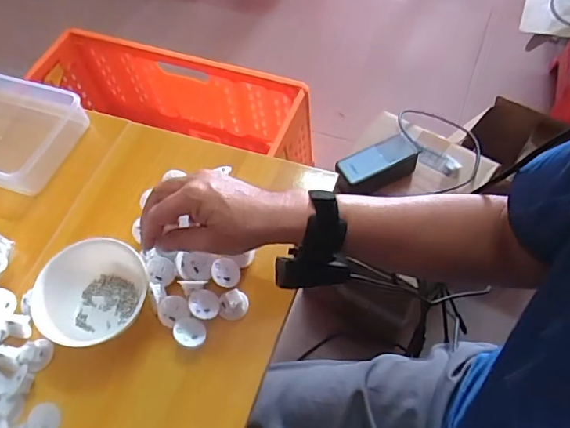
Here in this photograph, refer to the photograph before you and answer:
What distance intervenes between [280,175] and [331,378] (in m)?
0.253

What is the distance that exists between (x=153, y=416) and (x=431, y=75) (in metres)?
1.484

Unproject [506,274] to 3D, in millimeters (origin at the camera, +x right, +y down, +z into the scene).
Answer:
(204, 56, 449)

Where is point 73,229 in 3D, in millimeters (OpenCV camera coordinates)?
(-269, 19, 621)

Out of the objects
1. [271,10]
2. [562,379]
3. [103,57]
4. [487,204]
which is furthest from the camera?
[271,10]

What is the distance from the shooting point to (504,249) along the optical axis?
446mm

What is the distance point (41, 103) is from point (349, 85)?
1177 millimetres

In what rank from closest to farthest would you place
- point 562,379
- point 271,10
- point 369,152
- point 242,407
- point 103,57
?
point 562,379 < point 242,407 < point 369,152 < point 103,57 < point 271,10

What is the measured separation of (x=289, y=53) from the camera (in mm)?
1655

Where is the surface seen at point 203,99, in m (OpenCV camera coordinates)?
(-0.184, -0.260, 1.108)

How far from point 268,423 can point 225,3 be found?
1.339 m

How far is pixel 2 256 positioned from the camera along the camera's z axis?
0.542 m

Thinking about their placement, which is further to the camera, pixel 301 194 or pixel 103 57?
pixel 103 57

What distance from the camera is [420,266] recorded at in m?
0.464

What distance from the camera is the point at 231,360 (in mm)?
520

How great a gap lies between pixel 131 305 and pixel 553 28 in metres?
0.955

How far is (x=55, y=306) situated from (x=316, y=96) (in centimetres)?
132.4

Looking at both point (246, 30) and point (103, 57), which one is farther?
point (246, 30)

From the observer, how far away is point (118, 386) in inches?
19.68

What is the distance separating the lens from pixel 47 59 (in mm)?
1097

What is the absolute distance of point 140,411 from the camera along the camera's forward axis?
19.30 inches

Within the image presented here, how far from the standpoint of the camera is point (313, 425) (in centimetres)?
53.2
